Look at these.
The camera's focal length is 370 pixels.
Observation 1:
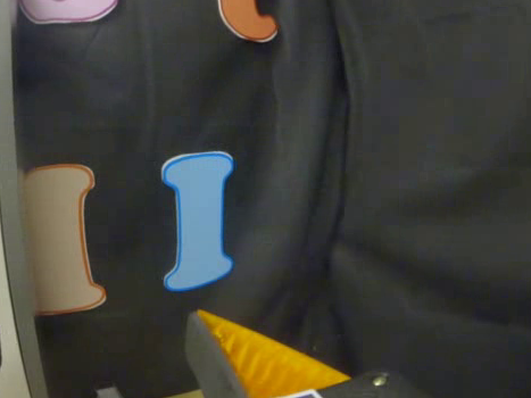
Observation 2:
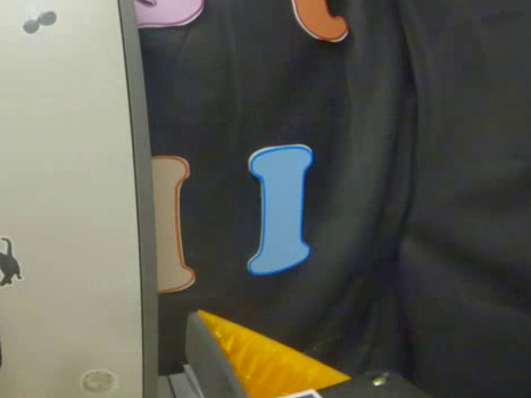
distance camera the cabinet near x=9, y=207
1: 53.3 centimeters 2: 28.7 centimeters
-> 2: 28.7 centimeters
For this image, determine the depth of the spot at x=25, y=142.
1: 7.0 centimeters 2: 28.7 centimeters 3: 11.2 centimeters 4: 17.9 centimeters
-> 2: 28.7 centimeters
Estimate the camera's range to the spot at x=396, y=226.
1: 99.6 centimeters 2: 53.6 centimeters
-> 1: 99.6 centimeters
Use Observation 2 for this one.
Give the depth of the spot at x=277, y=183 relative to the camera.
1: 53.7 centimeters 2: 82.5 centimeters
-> 2: 82.5 centimeters
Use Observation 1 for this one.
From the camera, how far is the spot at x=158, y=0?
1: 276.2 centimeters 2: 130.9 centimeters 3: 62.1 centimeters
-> 3: 62.1 centimeters
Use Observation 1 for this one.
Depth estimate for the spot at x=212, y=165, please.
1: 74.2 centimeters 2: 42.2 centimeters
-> 1: 74.2 centimeters
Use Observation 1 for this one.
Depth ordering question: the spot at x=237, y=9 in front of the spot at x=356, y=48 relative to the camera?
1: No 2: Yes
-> 2: Yes
